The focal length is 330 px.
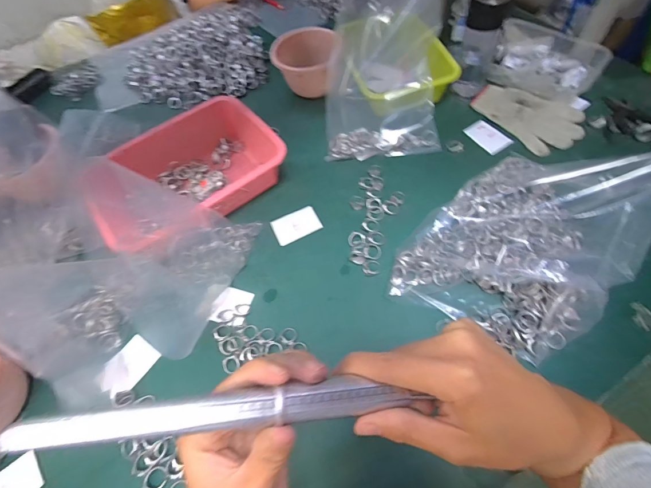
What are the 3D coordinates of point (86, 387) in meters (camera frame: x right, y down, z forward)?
(-0.316, 0.190, 0.460)

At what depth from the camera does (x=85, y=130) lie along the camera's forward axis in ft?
2.007

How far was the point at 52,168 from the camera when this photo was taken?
575 mm

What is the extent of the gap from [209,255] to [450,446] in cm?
44.9

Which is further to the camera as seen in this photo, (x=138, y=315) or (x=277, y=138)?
(x=277, y=138)

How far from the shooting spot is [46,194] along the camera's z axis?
57.3 centimetres

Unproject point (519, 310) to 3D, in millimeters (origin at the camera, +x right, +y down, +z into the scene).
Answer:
(264, 90, 433)

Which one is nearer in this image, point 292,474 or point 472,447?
point 472,447

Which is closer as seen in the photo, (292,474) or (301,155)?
(292,474)

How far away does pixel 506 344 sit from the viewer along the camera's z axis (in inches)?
16.39

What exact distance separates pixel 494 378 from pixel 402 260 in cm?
32.2

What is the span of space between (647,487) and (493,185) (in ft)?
1.275

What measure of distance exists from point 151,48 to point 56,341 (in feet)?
2.425

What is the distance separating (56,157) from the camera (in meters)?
0.579

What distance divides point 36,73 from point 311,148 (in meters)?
0.726

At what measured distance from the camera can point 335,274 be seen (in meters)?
0.515

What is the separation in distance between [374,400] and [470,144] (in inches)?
22.68

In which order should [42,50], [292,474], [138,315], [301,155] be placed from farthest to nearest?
[42,50]
[301,155]
[138,315]
[292,474]

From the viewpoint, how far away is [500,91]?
2.121 ft

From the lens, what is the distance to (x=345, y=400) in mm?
180

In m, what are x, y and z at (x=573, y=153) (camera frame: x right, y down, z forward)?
(0.459, -0.167, 0.577)

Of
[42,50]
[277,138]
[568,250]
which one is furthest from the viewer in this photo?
[42,50]

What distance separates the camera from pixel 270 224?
22.67 inches
